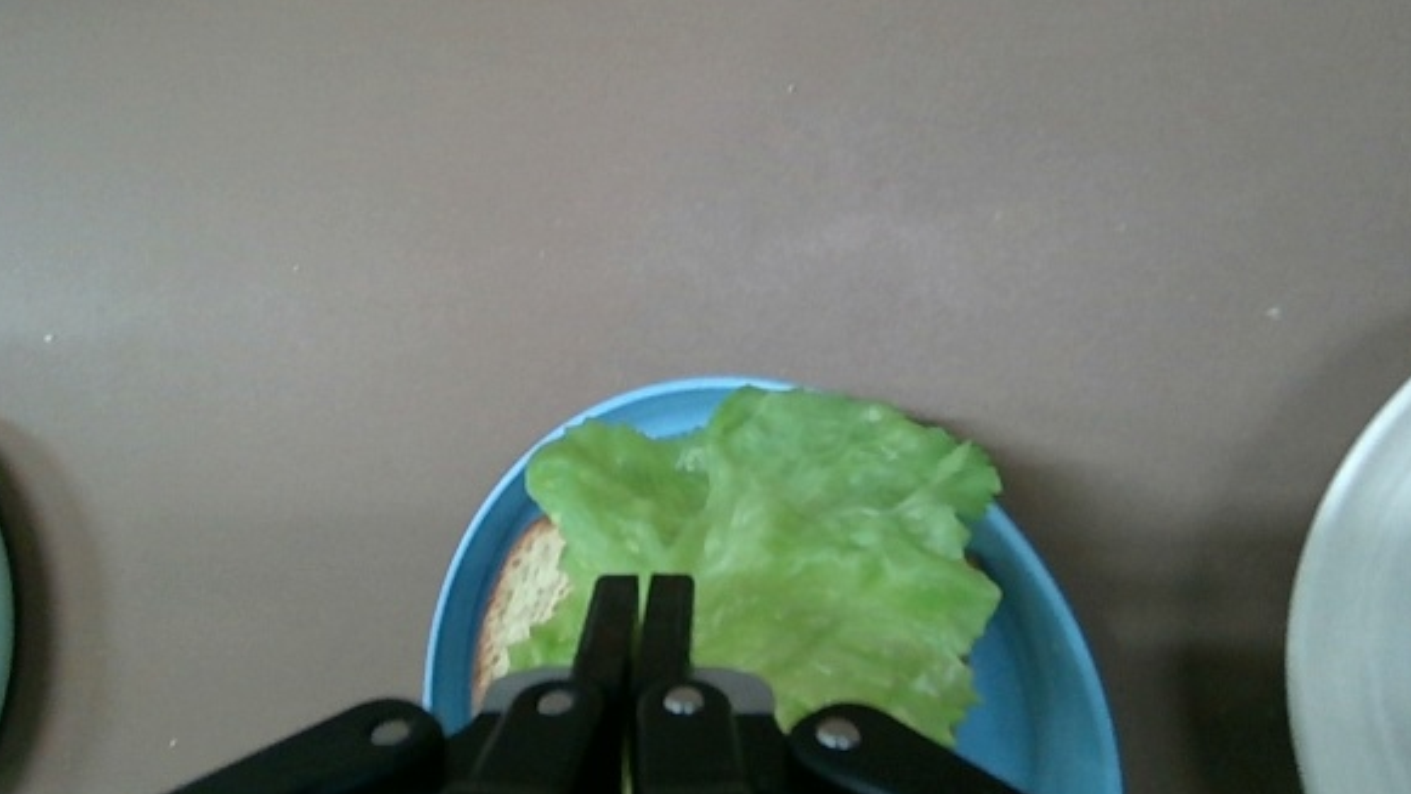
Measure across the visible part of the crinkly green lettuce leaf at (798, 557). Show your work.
Actual size ≈ 7.7 cm
Endpoints: (562, 532), (987, 578)
Apparent size = √((987 − 562)² + (578 − 532)²) = 427 px
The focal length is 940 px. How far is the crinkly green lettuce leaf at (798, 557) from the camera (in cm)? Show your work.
Distance from the camera = focal length × actual size ÷ apparent size = 940 × 7.7 ÷ 427 = 17.0 cm
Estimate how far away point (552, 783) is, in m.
0.099
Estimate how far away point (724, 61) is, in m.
0.299
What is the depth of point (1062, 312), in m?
0.253
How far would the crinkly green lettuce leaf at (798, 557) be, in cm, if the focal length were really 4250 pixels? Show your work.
Distance from the camera = focal length × actual size ÷ apparent size = 4250 × 7.7 ÷ 427 = 76.6 cm
